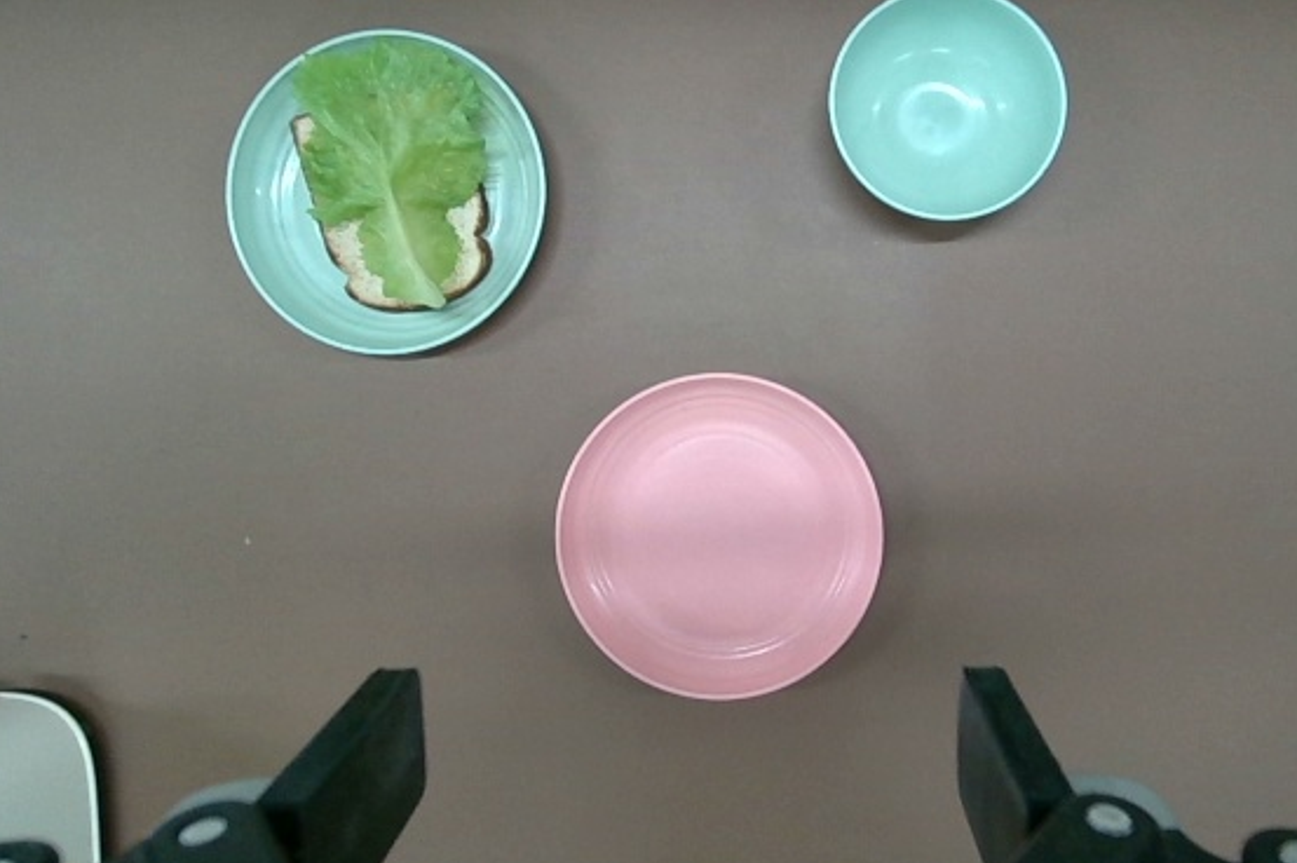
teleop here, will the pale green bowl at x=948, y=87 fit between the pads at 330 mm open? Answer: Yes
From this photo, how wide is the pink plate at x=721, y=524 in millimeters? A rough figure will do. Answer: 196
